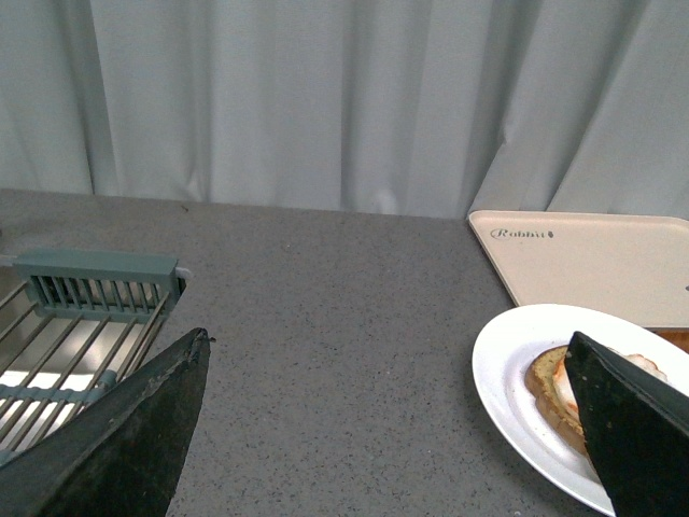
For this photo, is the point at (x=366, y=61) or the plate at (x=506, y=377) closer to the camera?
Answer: Pretty sure it's the plate at (x=506, y=377).
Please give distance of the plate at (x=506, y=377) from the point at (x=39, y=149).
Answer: I'd say 28.3 in.
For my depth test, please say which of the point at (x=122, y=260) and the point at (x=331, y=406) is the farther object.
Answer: The point at (x=122, y=260) is further.
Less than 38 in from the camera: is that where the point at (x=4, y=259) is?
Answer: Yep.
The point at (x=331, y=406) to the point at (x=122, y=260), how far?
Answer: Estimated: 12.3 in.
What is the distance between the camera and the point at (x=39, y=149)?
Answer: Looks like 25.4 in.
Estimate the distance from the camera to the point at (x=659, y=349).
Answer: 16.1 in, roughly.
